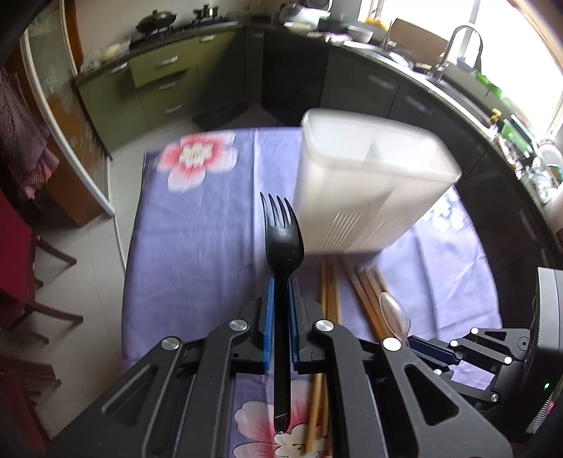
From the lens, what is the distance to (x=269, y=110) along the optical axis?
5.017 ft

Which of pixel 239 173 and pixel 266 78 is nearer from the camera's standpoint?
pixel 239 173

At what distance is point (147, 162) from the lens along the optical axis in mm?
367

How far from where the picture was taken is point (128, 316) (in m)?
0.21

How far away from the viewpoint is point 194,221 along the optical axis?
288mm

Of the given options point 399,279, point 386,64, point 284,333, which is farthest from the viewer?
point 386,64

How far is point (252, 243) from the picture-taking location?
277mm

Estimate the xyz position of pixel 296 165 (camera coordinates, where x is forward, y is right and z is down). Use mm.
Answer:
(352, 28, -110)

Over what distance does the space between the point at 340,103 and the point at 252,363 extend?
114.8 cm

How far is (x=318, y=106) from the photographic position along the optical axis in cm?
108.1

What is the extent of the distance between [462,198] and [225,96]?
72.33 inches

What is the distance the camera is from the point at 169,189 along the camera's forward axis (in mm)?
315

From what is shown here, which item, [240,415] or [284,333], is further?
[240,415]

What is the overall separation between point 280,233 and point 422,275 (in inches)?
10.00

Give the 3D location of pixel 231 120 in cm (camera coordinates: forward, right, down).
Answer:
(160.9, -40.5, -91.6)

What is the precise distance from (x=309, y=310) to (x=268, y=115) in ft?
5.84

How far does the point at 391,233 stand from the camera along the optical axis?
0.23 m

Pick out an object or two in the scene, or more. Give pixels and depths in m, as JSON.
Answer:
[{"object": "purple flowered cloth", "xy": [197, 225], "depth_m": 0.285}, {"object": "white divided utensil holder", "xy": [369, 175], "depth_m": 0.143}, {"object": "black plastic fork", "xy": [282, 240], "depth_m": 0.134}]
